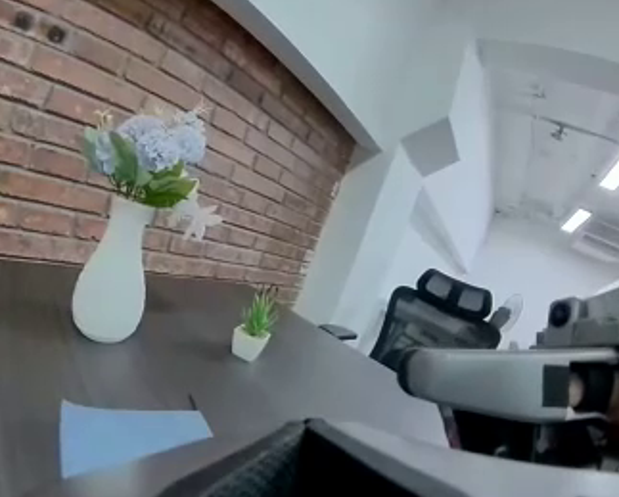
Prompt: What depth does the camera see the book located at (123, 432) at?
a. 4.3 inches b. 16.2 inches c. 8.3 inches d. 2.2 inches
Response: c

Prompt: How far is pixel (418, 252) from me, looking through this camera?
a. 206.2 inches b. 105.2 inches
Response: b

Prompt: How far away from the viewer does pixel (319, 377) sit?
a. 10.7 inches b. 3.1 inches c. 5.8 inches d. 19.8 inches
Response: d

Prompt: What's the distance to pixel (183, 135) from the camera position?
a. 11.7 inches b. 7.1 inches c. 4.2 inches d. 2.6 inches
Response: a

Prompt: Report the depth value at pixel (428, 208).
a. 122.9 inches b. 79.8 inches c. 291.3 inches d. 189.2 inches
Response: b

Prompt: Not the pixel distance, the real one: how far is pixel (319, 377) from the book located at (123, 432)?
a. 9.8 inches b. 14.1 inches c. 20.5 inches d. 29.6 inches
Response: b

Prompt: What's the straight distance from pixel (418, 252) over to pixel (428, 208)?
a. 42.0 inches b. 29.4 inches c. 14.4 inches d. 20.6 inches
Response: b

